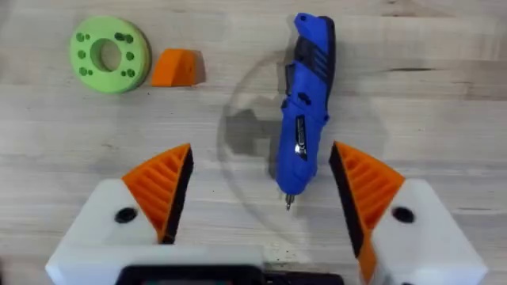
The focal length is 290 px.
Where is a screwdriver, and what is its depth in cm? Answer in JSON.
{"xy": [305, 112], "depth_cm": 31.6}
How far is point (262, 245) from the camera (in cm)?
39.7
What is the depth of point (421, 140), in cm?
35.8
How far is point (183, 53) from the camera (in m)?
0.302
